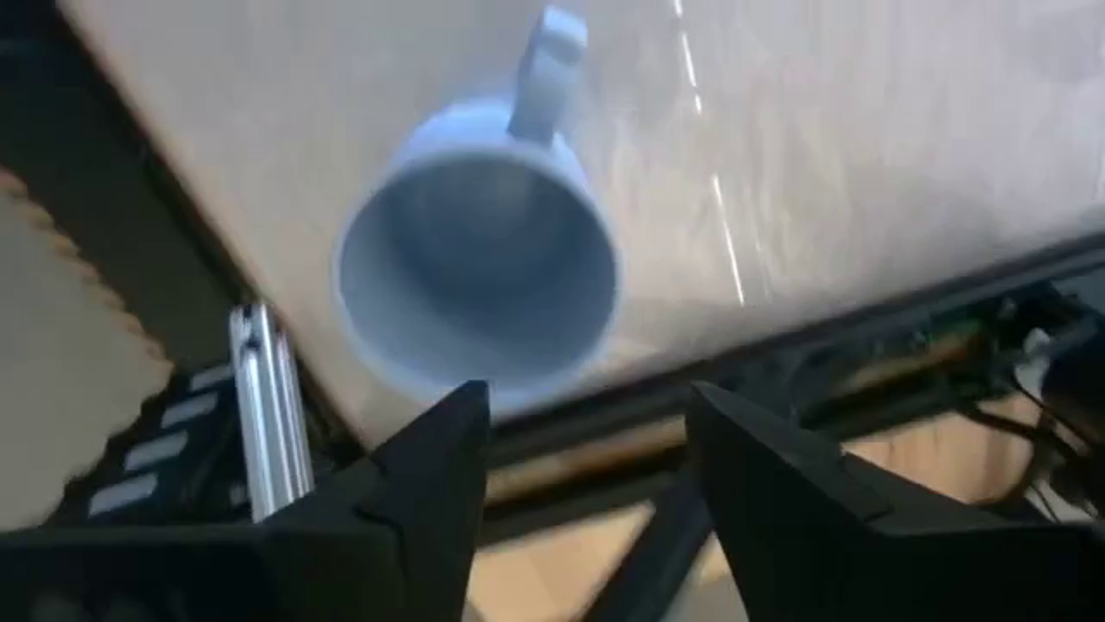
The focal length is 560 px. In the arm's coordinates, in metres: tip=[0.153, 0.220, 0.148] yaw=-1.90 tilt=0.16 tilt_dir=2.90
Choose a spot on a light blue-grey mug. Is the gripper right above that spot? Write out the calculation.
Light blue-grey mug: at (479, 260)
Spot straight below the gripper: (572, 187)
Error right in the image ≈ -0.041 m
Error up in the image ≈ -0.033 m
Image right, in the arm's axes = (cos(yaw), sin(yaw)) = (cos(-1.90), sin(-1.90)) = (-0.323, -0.946)
Image up, in the arm's axes = (-sin(yaw), cos(yaw)) = (0.946, -0.323)
Move = error right × image right + error up × image up = -0.041 × (-0.323, -0.946) + (-0.033) × (0.946, -0.323) = (-0.018, 0.049) m
Target = tip + move = (0.153, 0.220) + (-0.018, 0.049) = (0.135, 0.269) m
Length of the move = √((-0.018)² + 0.049²) = 0.052 m
Lined up (within 0.02 m)? 0.052 ≥ 0.02, so no
